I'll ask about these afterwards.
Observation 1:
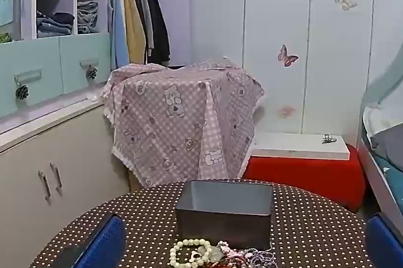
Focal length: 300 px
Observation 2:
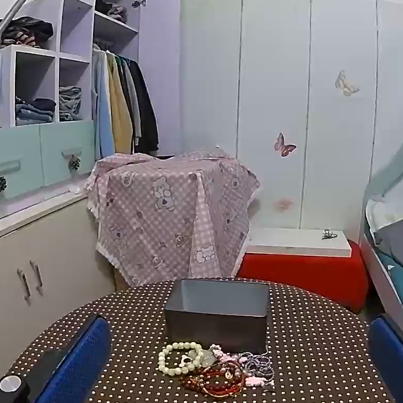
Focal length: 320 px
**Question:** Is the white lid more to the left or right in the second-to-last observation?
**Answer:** right

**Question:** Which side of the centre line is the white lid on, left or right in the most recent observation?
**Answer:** right

